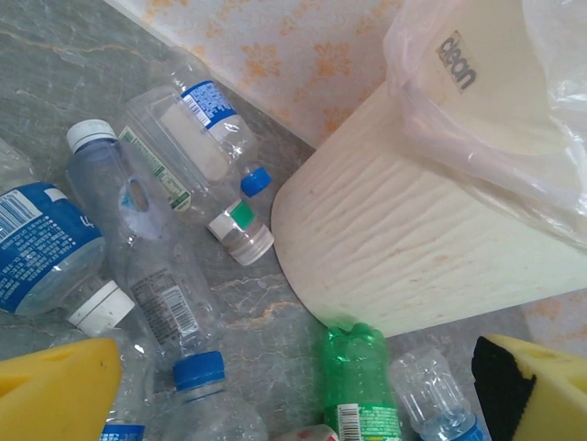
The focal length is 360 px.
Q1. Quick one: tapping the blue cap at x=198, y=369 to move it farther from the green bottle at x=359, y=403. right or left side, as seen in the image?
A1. Right.

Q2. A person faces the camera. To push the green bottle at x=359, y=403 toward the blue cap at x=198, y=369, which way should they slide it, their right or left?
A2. Right.

